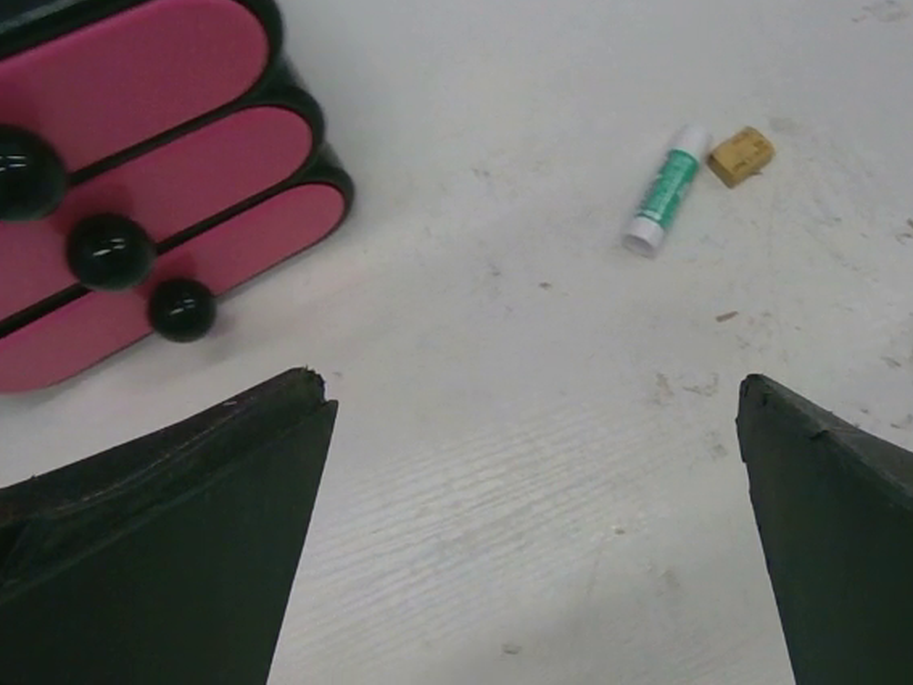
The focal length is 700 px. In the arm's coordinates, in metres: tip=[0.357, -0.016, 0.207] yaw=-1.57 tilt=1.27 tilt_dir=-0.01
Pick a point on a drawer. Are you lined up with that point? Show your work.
Drawer: at (123, 79)
Where the gripper would land if it went straight down: (526, 500)
Offset right in the image ~ -0.134 m
Offset up in the image ~ 0.111 m
Image right, in the arm's axes = (cos(yaw), sin(yaw)) = (cos(-1.57), sin(-1.57)) = (0.001, -1.000)
Image up, in the arm's axes = (-sin(yaw), cos(yaw)) = (1.000, 0.001)
Move = offset right * image right + offset up * image up = -0.134 * (0.001, -1.000) + 0.111 * (1.000, 0.001) = (0.111, 0.134) m
Target = tip + move = (0.357, -0.016) + (0.111, 0.134) = (0.468, 0.118) m
Length of the move = sqrt(0.111**2 + 0.134**2) = 0.174 m
Lined up (within 0.02 m)? 0.174 >= 0.02, so no
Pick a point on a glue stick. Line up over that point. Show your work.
Glue stick: at (654, 218)
Where the gripper would land if it went straight down: (526, 500)
Offset right in the image ~ 0.064 m
Offset up in the image ~ 0.143 m
Image right, in the arm's axes = (cos(yaw), sin(yaw)) = (cos(-1.57), sin(-1.57)) = (0.001, -1.000)
Image up, in the arm's axes = (-sin(yaw), cos(yaw)) = (1.000, 0.001)
Move = offset right * image right + offset up * image up = 0.064 * (0.001, -1.000) + 0.143 * (1.000, 0.001) = (0.143, -0.064) m
Target = tip + move = (0.357, -0.016) + (0.143, -0.064) = (0.500, -0.080) m
Length of the move = sqrt(0.143**2 + (-0.064)**2) = 0.157 m
Already lined up (within 0.02 m)? 0.157 >= 0.02, so no
